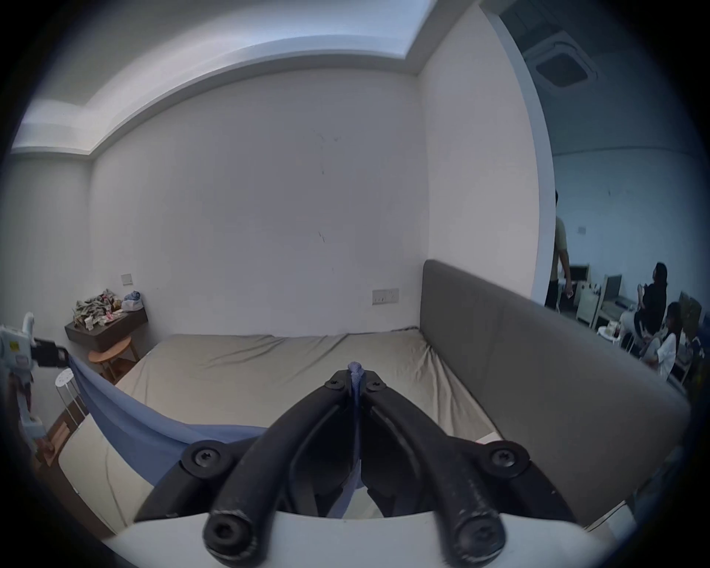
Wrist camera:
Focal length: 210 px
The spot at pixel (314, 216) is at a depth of 1.190 metres.
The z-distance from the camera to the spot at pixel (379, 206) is 1.209 metres.
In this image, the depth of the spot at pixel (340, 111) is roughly 1.012 metres.
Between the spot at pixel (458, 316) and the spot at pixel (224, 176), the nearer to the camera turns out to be the spot at pixel (458, 316).
